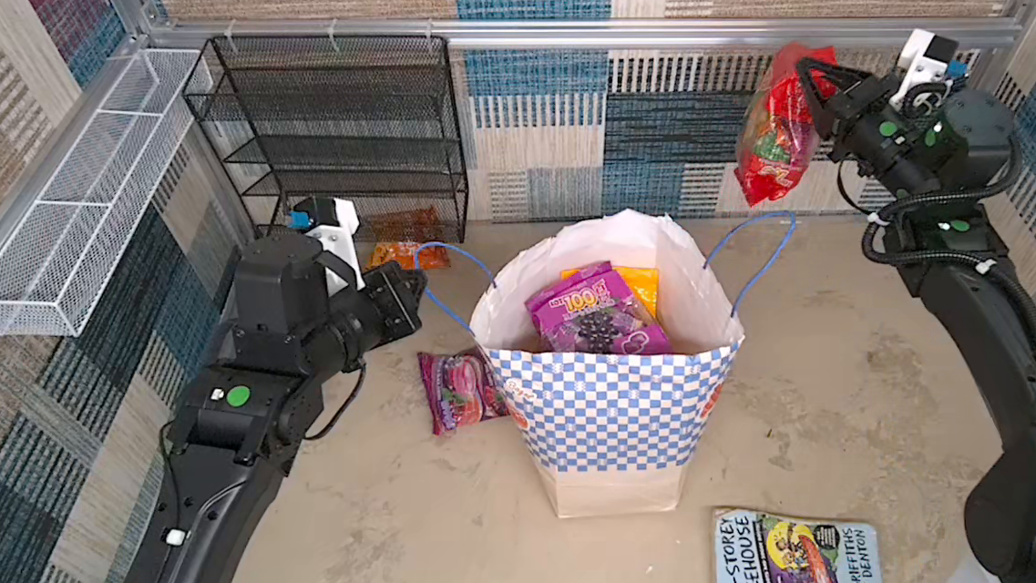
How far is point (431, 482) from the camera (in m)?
0.938
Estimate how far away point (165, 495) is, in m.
0.442
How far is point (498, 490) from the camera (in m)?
0.932
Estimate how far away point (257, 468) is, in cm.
45.8
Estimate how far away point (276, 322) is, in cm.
49.8
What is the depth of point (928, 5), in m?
0.980
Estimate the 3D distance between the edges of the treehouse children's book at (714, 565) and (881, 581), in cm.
19.7
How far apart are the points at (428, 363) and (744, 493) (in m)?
0.479
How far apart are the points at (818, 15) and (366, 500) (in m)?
0.923
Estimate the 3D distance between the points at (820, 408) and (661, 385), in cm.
39.2
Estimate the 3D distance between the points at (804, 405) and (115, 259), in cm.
89.7
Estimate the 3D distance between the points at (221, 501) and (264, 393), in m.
0.074
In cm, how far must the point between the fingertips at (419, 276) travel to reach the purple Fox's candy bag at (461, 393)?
31.0
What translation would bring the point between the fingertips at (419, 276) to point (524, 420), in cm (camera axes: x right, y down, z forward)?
10.5, 16.2, 7.3
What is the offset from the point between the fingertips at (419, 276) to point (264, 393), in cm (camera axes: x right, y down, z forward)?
-6.0, 8.6, -23.7
